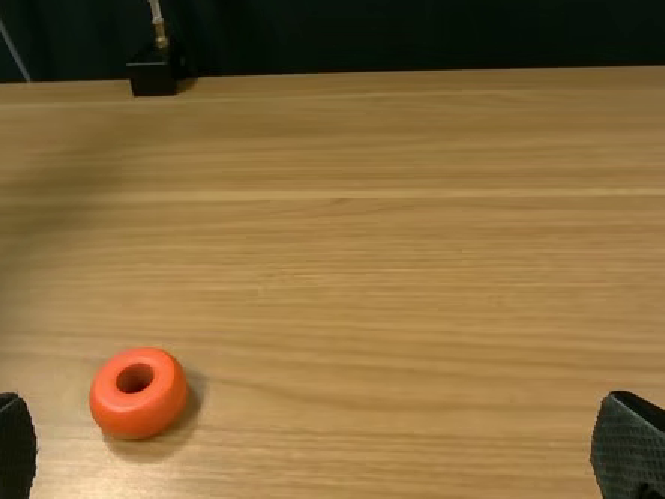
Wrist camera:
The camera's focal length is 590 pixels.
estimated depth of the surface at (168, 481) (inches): 9.8
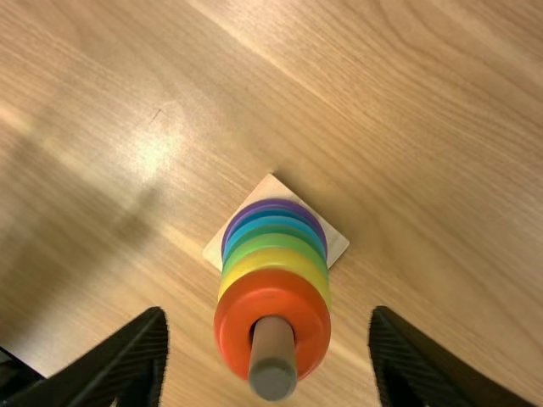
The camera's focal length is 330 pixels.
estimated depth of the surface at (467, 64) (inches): 10.0
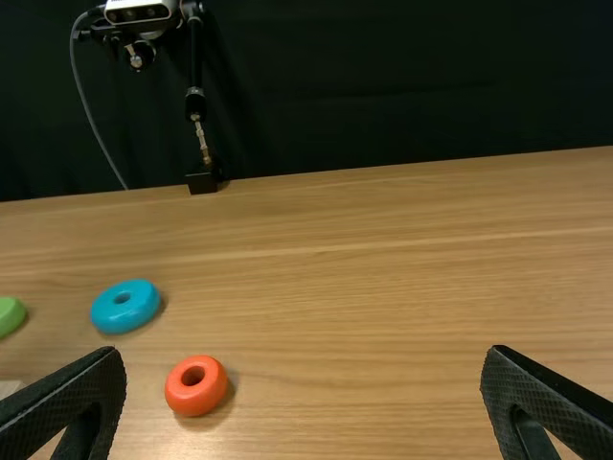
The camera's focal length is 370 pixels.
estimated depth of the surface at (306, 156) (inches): 29.0
